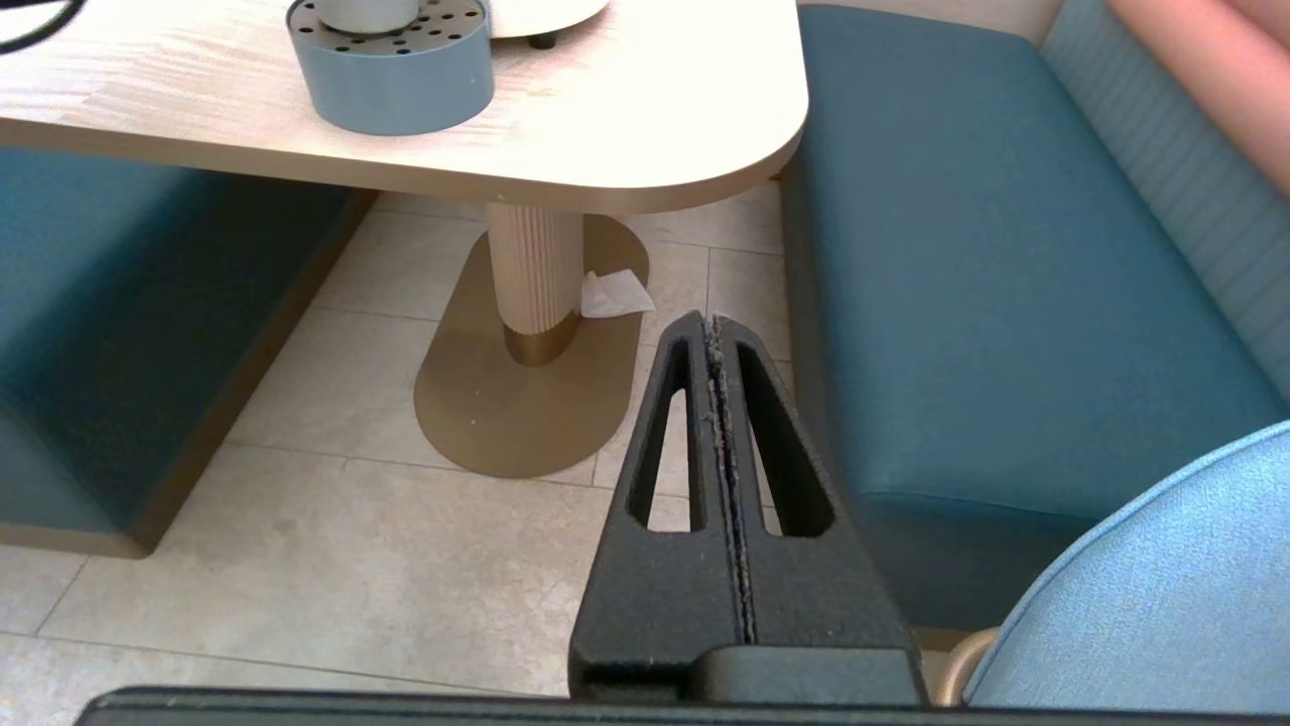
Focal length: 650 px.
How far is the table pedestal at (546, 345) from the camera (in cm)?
124.8
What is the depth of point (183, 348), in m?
0.896
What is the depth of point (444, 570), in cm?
94.5
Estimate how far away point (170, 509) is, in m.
0.940
